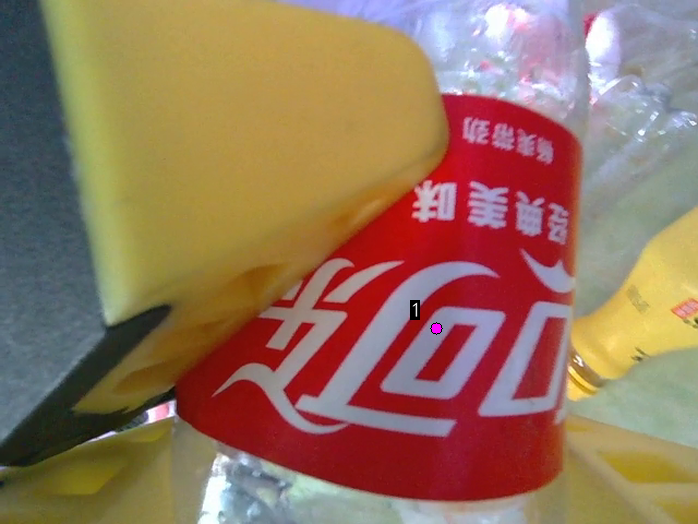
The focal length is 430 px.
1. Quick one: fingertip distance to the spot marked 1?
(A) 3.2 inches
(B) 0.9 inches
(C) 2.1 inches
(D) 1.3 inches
(C) 2.1 inches
